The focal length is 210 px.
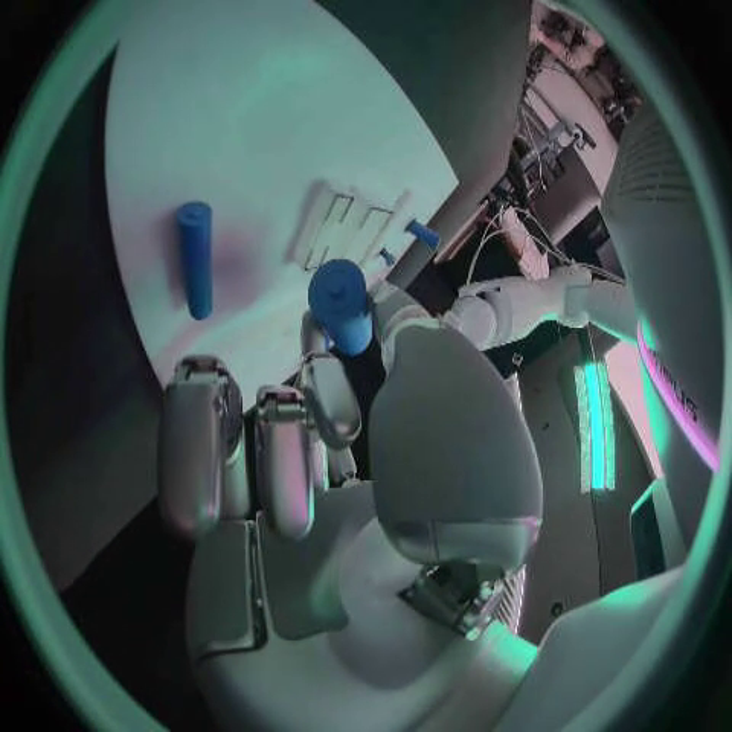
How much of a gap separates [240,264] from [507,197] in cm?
86.8

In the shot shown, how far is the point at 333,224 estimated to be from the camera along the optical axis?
0.126 m

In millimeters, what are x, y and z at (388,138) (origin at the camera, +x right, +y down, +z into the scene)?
(19, -127, 107)

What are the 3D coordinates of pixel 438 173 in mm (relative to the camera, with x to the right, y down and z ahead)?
(92, -186, 194)

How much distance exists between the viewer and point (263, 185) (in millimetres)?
79

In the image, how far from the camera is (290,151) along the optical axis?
0.075 metres

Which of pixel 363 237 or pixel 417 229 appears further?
pixel 417 229

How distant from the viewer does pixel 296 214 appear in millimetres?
111

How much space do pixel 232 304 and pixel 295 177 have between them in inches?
3.09

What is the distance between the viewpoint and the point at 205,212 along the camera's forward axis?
0.056m

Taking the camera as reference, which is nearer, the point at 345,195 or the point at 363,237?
the point at 345,195

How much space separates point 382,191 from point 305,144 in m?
0.096

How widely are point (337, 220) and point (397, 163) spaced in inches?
2.85

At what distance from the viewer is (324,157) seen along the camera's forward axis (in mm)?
91

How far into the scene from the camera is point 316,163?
9.1 cm

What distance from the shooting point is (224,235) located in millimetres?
82

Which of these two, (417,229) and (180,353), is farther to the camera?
(417,229)
